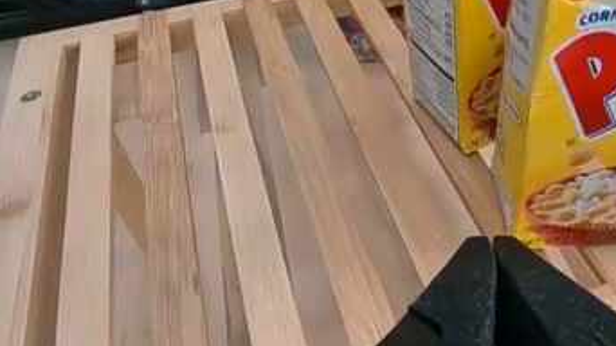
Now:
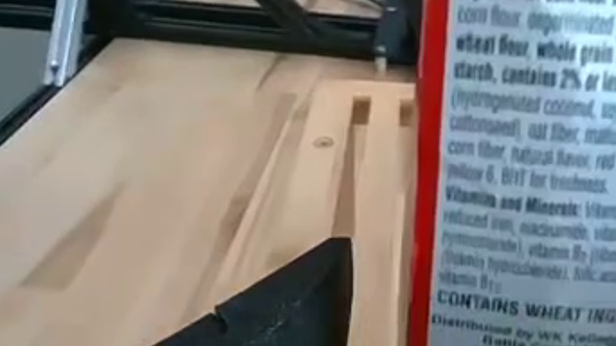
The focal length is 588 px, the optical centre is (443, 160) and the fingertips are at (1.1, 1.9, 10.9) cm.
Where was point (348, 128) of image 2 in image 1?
[58, 76]
